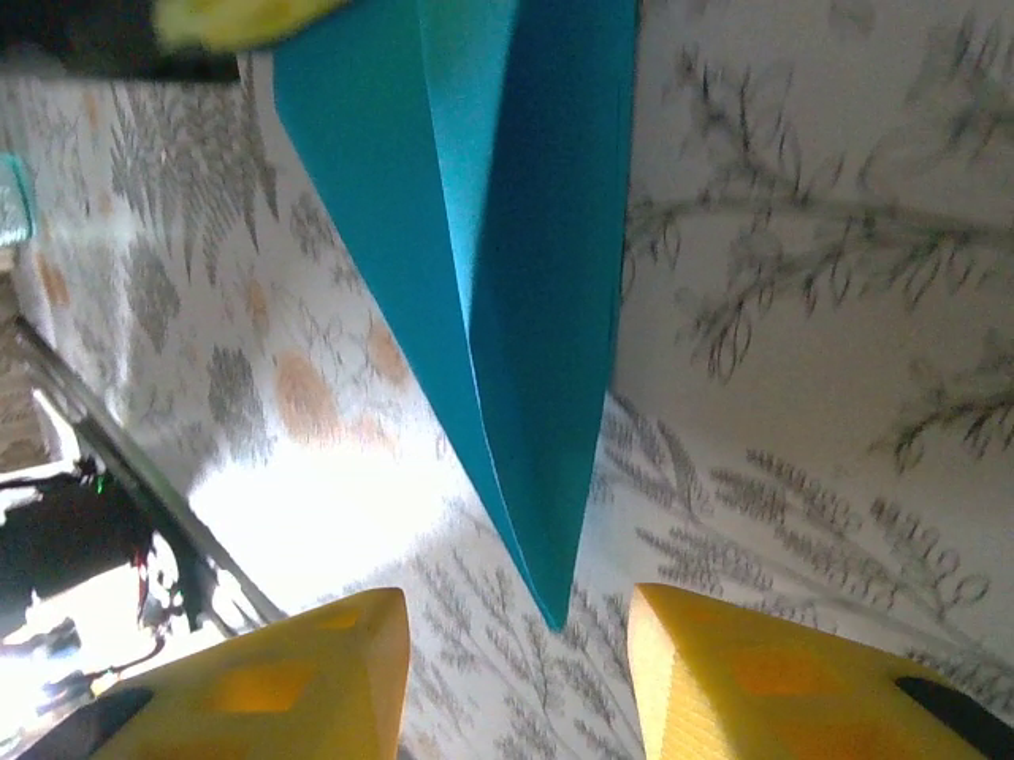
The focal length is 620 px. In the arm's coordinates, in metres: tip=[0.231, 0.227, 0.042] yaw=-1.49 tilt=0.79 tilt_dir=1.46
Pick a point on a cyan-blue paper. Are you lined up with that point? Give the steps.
Cyan-blue paper: at (460, 127)
Where the gripper would land, going straight down: (643, 527)
Gap right in the image ≈ -0.023 m
Gap up in the image ≈ 0.070 m
Image right, in the arm's axes = (cos(yaw), sin(yaw)) = (cos(-1.49), sin(-1.49)) = (0.081, -0.997)
Image up, in the arm's axes = (-sin(yaw), cos(yaw)) = (0.997, 0.081)
Move = gap right * image right + gap up * image up = -0.023 * (0.081, -0.997) + 0.070 * (0.997, 0.081) = (0.068, 0.029) m
Target = tip + move = (0.231, 0.227) + (0.068, 0.029) = (0.299, 0.256) m
Length of the move = sqrt(0.068^2 + 0.029^2) = 0.074 m
Lined up (within 0.02 m)? 0.074 >= 0.02, so no
